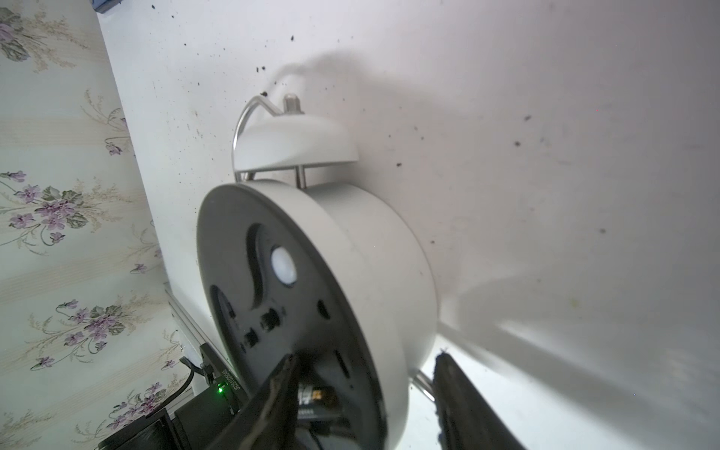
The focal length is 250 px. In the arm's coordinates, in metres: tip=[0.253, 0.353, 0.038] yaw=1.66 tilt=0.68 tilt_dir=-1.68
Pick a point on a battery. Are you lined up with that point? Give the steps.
Battery: at (315, 395)
Going straight down, the gripper lands at: (363, 367)
Error right in the image ≈ -0.006 m
Error up in the image ≈ -0.001 m
Image right, in the arm's axes = (cos(yaw), sin(yaw)) = (cos(1.66), sin(1.66)) = (-0.089, 0.996)
Image up, in the arm's axes = (-sin(yaw), cos(yaw)) = (-0.996, -0.089)
Move = error right · image right + error up · image up = -0.006 · (-0.089, 0.996) + (-0.001) · (-0.996, -0.089) = (0.002, -0.006) m
New position = tip + move = (0.253, 0.353) + (0.002, -0.006) = (0.255, 0.347) m
Distance to move = √(0.002² + (-0.006)²) = 0.006 m
Lined up (within 0.02 m)? 0.006 < 0.02, so yes
